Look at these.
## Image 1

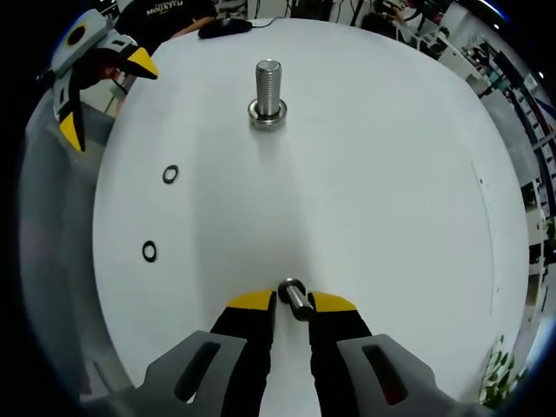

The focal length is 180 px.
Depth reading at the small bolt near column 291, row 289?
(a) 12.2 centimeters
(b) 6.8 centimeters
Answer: (a)
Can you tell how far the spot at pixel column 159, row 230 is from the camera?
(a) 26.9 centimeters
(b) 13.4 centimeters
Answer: (b)
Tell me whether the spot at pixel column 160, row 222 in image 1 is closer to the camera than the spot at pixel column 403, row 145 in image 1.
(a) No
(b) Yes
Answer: (b)
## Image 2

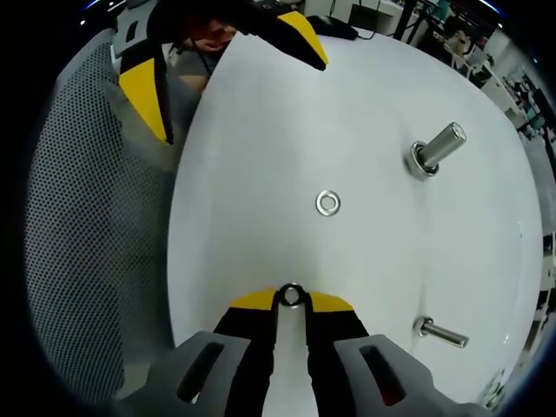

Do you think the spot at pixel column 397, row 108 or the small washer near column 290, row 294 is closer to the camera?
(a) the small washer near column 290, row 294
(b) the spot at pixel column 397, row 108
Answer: (a)
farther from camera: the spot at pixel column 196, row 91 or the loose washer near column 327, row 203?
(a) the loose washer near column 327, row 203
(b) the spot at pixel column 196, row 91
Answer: (b)
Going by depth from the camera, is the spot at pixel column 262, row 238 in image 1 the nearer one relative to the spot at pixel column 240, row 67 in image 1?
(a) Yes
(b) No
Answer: (a)
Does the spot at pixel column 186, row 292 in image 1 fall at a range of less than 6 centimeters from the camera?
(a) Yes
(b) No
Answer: (b)
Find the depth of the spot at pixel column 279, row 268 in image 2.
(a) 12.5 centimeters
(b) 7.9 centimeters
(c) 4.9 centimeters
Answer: (a)
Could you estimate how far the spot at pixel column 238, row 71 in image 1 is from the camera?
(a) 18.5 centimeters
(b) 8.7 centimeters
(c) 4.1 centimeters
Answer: (a)
